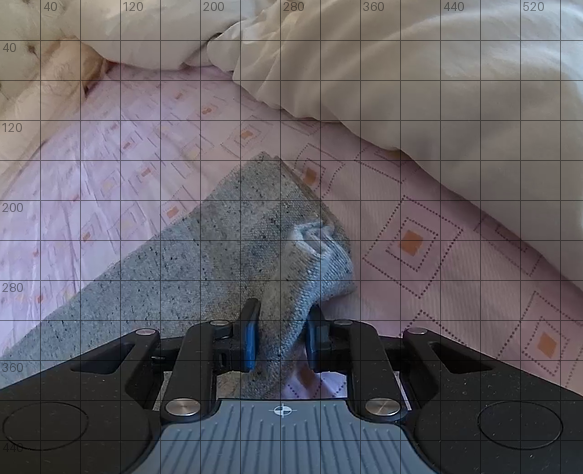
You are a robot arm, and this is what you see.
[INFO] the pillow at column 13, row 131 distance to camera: 51cm
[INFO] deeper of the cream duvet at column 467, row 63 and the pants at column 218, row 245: The pants
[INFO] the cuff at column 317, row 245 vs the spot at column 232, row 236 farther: The spot at column 232, row 236
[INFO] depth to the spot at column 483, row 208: 14cm
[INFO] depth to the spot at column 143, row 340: 8cm
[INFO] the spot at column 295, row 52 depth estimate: 20cm
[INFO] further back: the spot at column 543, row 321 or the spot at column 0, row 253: The spot at column 0, row 253
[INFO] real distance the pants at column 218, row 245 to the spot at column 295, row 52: 14cm
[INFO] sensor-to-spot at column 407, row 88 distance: 14cm
